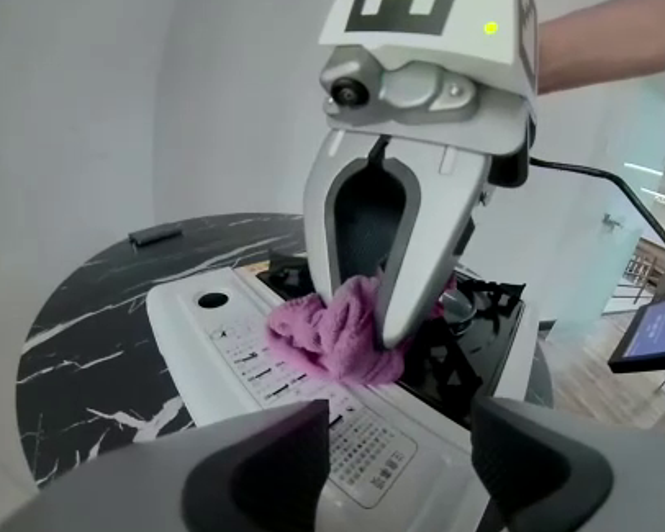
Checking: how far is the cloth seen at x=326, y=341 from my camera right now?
5.0 inches

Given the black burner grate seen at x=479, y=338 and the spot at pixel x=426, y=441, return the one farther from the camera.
The black burner grate seen at x=479, y=338

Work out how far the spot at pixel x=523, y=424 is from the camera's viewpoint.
1.8 inches

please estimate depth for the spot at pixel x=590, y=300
53.2 inches

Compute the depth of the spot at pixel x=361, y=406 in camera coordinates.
4.5 inches

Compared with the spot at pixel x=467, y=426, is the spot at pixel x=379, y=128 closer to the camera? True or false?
False

